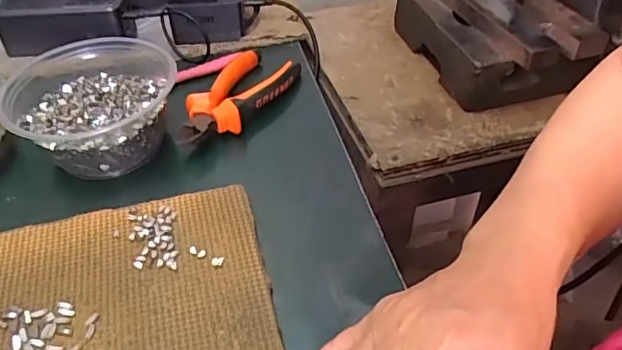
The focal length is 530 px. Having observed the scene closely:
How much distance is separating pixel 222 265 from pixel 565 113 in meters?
0.25

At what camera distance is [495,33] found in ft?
1.61

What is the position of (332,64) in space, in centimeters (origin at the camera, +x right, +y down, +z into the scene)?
(2.3, -11.8, 57.0)

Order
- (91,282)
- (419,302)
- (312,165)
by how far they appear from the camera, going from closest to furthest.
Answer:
(419,302)
(91,282)
(312,165)

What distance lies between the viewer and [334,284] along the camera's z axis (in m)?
0.35

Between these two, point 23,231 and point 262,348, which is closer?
point 262,348

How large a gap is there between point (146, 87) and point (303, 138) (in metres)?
0.14

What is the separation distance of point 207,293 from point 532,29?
36.5 cm

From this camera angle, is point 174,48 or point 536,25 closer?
point 536,25

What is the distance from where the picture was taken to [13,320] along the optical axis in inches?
12.61

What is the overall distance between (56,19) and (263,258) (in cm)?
34.4

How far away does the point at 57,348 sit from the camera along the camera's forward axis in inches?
12.11

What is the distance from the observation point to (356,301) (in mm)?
339

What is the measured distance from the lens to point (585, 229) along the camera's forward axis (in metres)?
0.30

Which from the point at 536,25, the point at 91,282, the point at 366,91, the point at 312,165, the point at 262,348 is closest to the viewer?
the point at 262,348

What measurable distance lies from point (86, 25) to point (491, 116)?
405 mm

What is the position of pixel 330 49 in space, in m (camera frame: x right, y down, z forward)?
(0.021, -0.139, 0.589)

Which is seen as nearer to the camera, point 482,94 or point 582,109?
point 582,109

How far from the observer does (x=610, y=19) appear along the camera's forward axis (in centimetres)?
53.7

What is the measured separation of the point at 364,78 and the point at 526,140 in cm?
16.9

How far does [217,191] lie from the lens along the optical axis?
15.68 inches

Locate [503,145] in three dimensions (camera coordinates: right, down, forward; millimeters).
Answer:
(171, -27, 478)

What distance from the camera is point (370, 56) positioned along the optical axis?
0.59 metres
